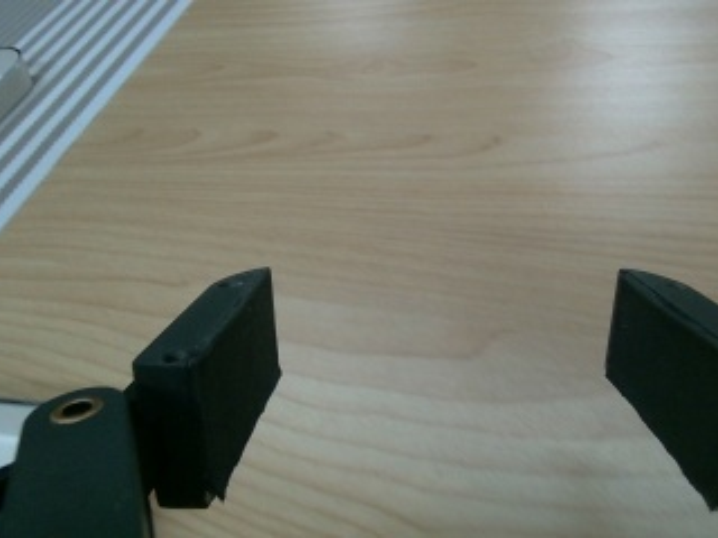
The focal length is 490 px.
1. How far does pixel x=649, y=90 sit from pixel x=523, y=393? Measure in cm.
15.5 centimeters
2. Which is closer to where the photo was taken from, pixel x=649, y=90 or pixel x=568, y=501?
pixel x=568, y=501
3. Is pixel x=582, y=514 or pixel x=189, y=50 the nearer one?
pixel x=582, y=514
4. What's the camera depth reading for pixel x=32, y=418? Measure in cm.
6.7 centimeters
5. Depth reading at pixel x=50, y=142? Measure in cm.
31.6 centimeters
6. What distance separates pixel x=523, y=393 from the camera? Measure in cm.
14.9 centimeters
